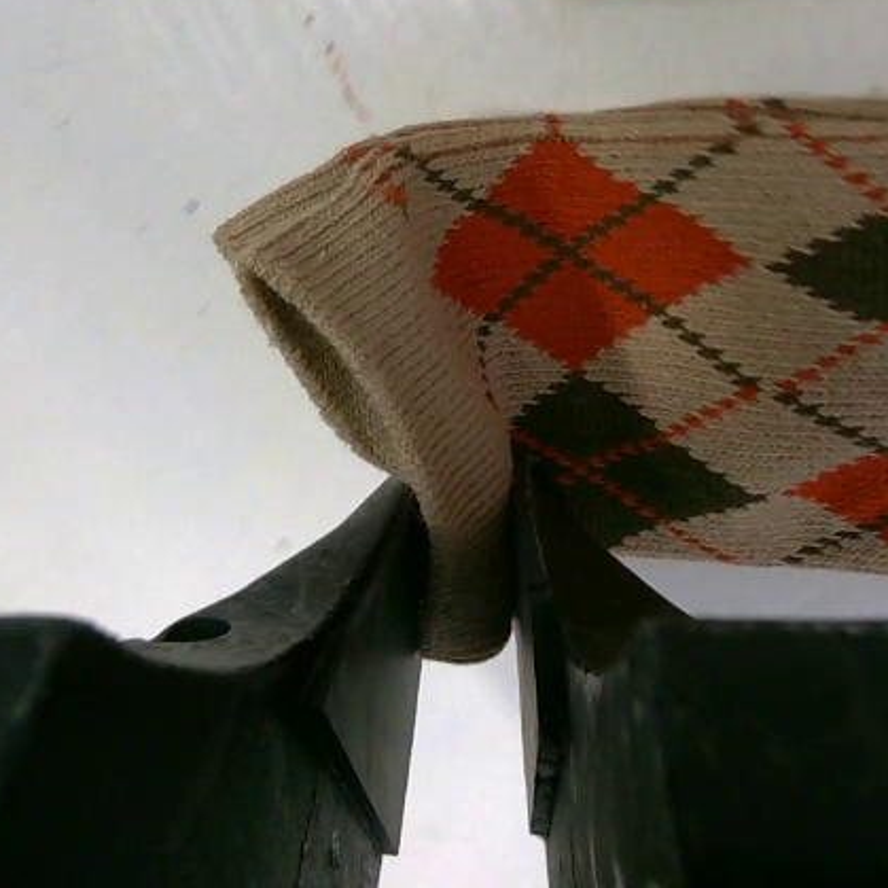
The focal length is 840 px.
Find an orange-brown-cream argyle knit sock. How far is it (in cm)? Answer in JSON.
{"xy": [840, 335], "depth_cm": 12.2}
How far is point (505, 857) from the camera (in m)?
0.23
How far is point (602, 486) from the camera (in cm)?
14.6
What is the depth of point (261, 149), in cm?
15.1
